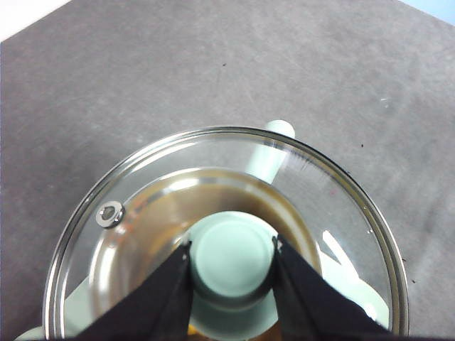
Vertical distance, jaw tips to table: 24.3 centimeters.
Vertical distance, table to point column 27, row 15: 1.9 centimeters.
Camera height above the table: 36.4 centimeters.
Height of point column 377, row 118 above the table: 0.0 centimeters.
